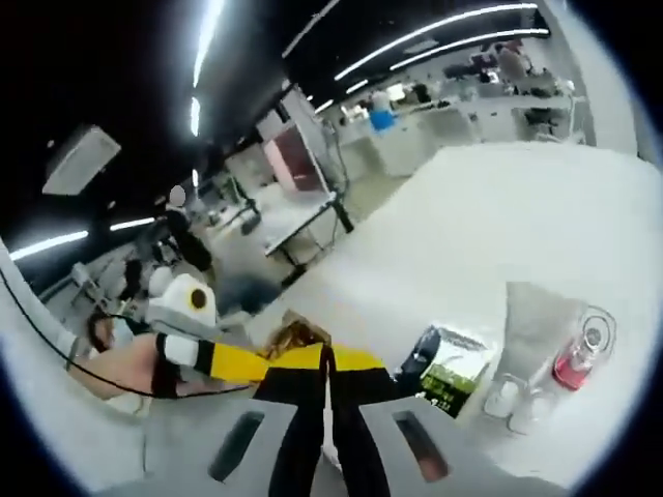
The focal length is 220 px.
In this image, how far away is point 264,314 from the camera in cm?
54.6

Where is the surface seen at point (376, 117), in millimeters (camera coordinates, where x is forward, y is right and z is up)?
(2548, 659, 1804)

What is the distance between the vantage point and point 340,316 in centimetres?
41.9

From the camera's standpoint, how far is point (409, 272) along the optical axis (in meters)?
0.421

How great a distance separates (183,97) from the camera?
1.856 m

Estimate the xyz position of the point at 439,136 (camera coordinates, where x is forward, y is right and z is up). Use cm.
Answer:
(163.7, 102.8, 105.0)

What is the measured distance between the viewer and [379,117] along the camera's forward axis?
2534 mm

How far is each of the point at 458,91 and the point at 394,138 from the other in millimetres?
2198

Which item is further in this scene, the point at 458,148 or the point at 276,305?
the point at 458,148

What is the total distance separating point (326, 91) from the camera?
391.2 cm

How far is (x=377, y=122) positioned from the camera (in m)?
2.576

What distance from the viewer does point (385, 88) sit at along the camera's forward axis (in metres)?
3.581

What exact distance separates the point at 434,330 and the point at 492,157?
74.1cm

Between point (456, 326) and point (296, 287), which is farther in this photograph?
point (296, 287)

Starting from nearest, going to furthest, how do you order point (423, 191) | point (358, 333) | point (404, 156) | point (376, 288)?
point (358, 333) < point (376, 288) < point (423, 191) < point (404, 156)

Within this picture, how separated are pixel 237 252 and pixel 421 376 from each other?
5.578 ft

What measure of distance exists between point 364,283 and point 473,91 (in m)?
4.269
